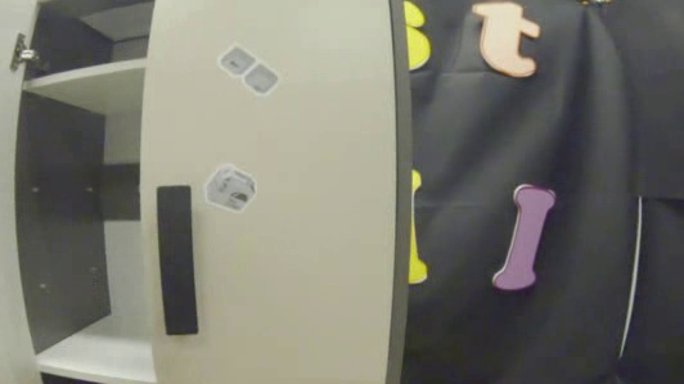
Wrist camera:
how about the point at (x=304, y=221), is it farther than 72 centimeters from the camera No.
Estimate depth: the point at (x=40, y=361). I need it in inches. ~17.0 inches.
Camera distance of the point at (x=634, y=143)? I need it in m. ~0.932 meters.
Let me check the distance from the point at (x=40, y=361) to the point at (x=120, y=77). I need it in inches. ~18.8 inches.
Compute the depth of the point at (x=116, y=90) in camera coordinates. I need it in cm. ~53.3 centimeters.
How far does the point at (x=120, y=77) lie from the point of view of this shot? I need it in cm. ~48.0 centimeters.
